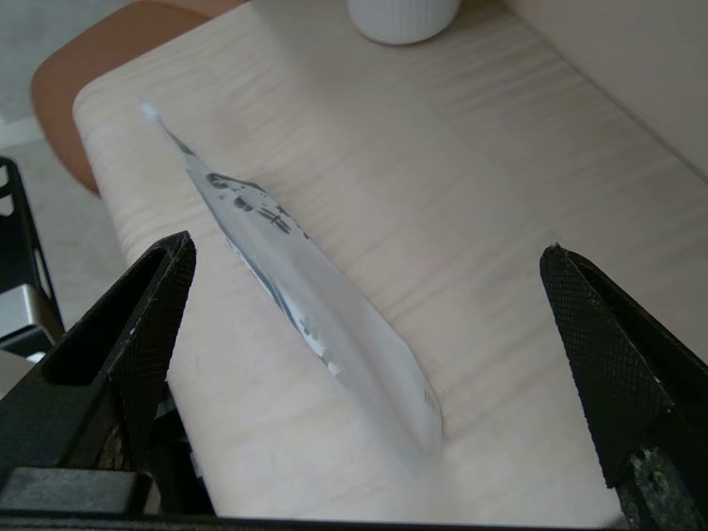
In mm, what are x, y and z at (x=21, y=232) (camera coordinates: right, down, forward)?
(-410, -41, 565)

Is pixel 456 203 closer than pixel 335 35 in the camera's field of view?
Yes

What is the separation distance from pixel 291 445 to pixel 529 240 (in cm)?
18.5

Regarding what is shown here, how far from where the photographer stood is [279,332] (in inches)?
11.20

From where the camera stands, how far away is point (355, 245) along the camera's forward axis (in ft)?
1.010

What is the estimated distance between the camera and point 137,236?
1.110 ft

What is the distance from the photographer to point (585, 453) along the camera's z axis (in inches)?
9.17

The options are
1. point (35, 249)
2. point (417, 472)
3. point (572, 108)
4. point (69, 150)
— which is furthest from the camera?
point (69, 150)

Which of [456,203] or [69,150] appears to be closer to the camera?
[456,203]

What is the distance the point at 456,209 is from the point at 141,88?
29.3 centimetres

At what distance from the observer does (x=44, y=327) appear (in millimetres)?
504

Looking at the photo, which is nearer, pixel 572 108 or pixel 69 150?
pixel 572 108

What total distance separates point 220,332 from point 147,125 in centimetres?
20.5

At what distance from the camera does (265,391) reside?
0.878 feet

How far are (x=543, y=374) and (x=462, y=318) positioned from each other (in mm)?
51

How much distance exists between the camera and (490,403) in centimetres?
25.0

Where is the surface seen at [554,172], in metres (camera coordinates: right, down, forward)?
(0.132, -0.061, 0.315)

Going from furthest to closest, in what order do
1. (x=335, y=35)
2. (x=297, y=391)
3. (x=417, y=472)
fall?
(x=335, y=35)
(x=297, y=391)
(x=417, y=472)

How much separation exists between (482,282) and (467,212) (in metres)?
0.052

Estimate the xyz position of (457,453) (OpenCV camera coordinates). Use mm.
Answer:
(53, 95, 240)

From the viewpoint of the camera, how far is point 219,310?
0.297 metres

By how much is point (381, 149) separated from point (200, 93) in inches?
6.65

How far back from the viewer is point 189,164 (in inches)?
13.88
